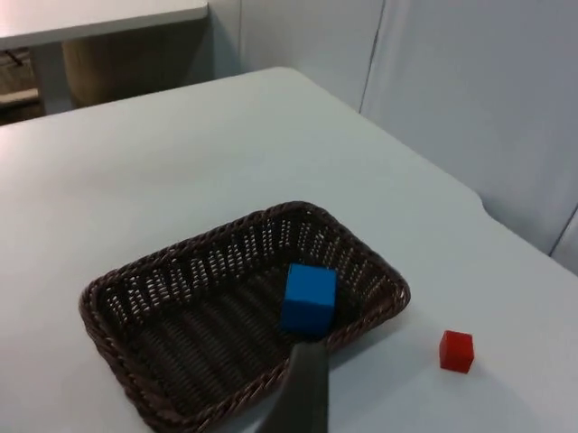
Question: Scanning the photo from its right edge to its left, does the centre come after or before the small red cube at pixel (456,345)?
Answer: after

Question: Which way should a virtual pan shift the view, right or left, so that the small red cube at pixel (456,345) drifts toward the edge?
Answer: left

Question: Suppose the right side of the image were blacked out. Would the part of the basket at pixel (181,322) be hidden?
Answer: no

